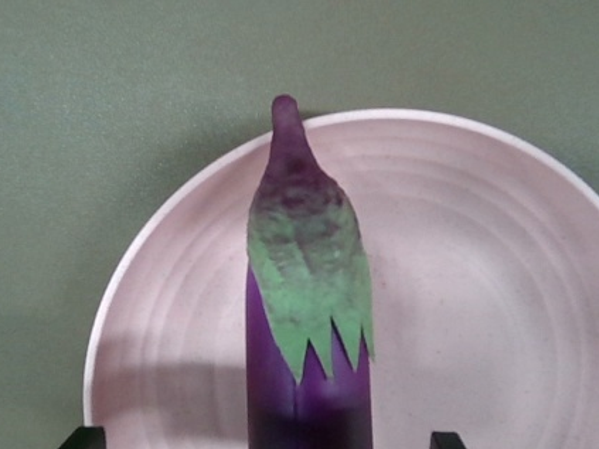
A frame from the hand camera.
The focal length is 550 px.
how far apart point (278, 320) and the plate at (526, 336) 0.104 m
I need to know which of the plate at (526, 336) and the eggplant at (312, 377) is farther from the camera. the plate
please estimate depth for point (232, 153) 0.173 m
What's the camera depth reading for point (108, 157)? 0.196 m
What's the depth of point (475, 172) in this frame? 0.184 m
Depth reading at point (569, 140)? 0.200 m
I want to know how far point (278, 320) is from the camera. 0.147 m
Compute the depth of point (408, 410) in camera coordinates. 0.202 m
